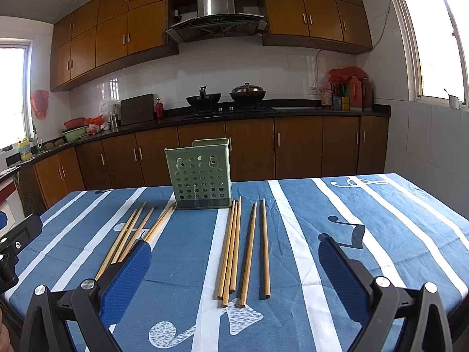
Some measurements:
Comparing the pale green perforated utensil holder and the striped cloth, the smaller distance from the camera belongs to the striped cloth.
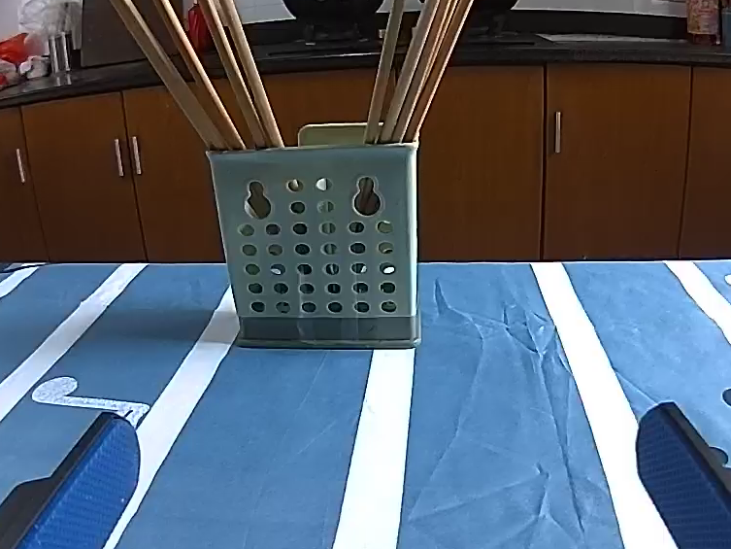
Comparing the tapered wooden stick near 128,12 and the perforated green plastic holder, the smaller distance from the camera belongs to the tapered wooden stick.
